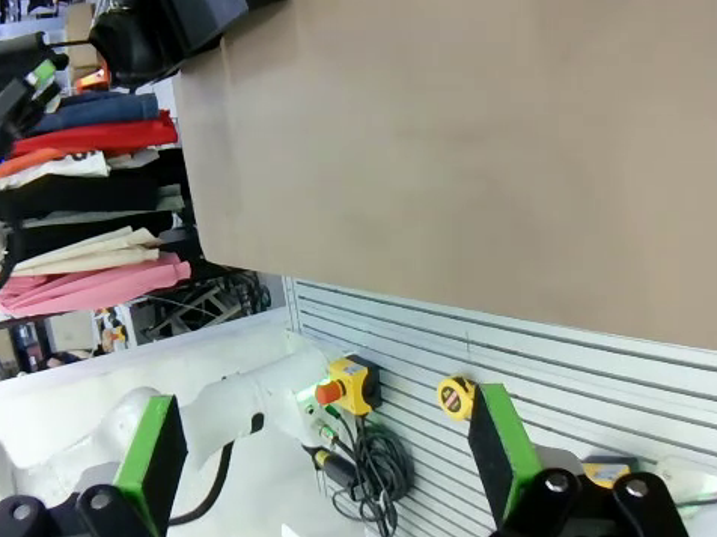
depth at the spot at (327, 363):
1025 millimetres
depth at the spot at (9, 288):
1628 millimetres
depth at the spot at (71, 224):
1735 millimetres
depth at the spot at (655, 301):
344 millimetres
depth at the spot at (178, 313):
3654 millimetres
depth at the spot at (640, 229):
342 millimetres
